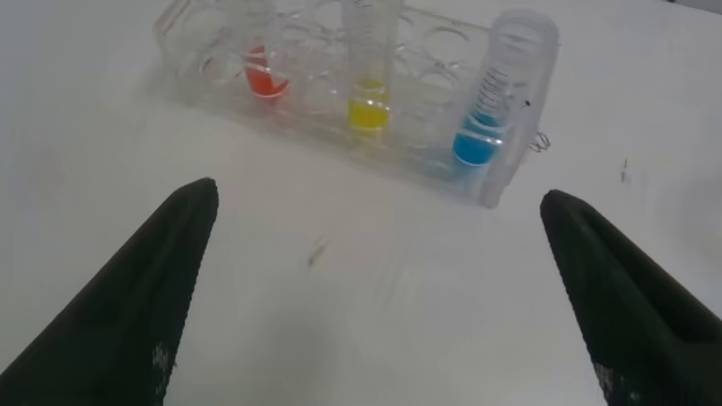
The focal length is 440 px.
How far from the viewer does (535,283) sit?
0.919 ft

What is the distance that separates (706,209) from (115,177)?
0.413 m

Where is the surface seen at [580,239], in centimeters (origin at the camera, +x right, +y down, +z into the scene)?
(4.9, 0.8, 9.9)

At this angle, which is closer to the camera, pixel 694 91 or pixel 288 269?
pixel 288 269

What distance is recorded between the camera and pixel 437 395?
0.248 m

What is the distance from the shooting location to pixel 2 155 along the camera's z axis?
307mm

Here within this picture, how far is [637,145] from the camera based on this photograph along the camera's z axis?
0.332 m

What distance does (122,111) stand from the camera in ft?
1.072

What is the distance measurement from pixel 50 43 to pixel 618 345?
439mm

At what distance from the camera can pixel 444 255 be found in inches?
11.24

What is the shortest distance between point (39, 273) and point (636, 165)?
1.363ft

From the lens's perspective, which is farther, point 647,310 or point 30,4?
point 30,4

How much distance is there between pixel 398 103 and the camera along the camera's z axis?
32.1 cm

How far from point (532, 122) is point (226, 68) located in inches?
9.36

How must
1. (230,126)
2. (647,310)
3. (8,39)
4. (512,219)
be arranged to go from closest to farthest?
(647,310)
(512,219)
(230,126)
(8,39)

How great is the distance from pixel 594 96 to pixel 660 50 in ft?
0.274

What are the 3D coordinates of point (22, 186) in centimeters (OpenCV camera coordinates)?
(-23.9, -1.1, 29.7)

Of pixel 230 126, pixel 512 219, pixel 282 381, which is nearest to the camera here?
pixel 282 381

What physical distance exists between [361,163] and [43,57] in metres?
0.277

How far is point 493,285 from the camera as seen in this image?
0.913ft

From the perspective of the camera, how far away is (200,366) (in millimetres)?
250

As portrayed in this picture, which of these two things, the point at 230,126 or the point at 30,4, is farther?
the point at 30,4

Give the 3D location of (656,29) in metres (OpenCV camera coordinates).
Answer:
(0.252, -0.148, 0.386)
